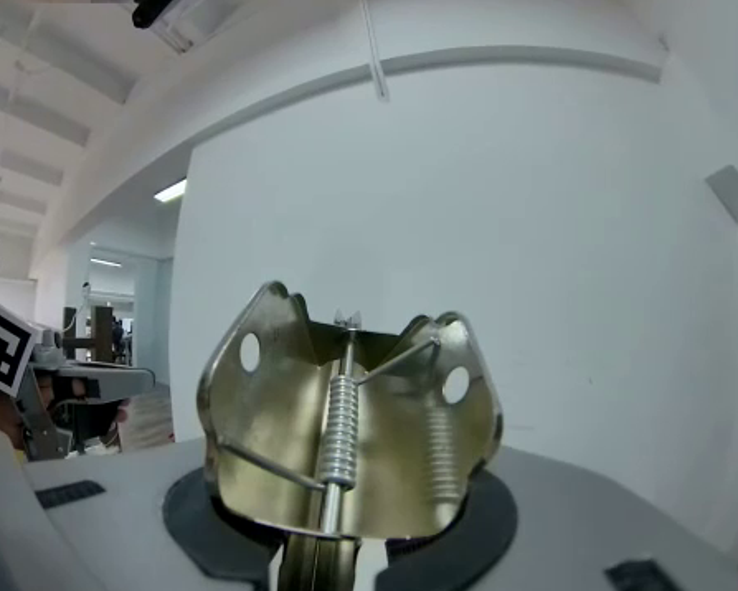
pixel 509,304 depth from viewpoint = 0.614 m
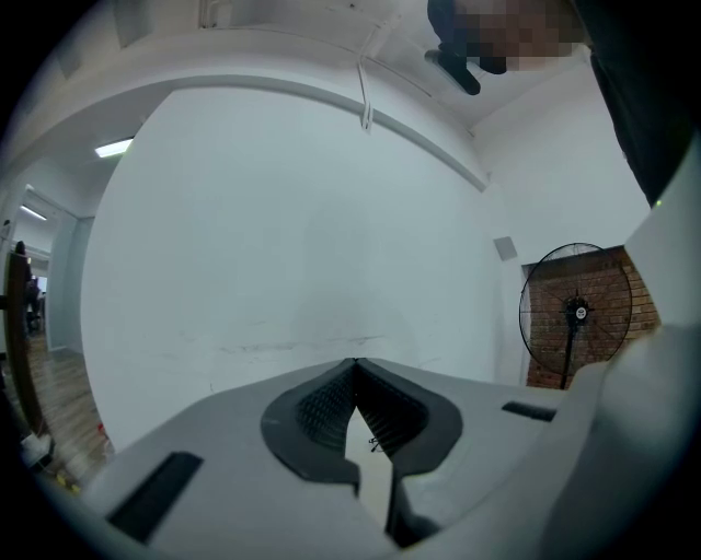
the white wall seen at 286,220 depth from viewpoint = 0.466 m
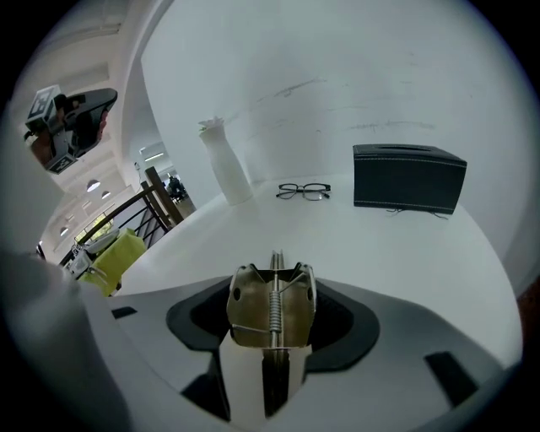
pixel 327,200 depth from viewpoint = 0.255 m
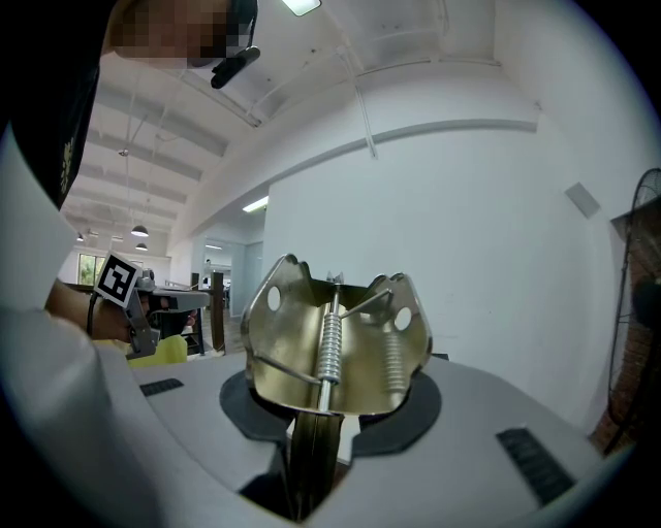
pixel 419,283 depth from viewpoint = 0.712 m
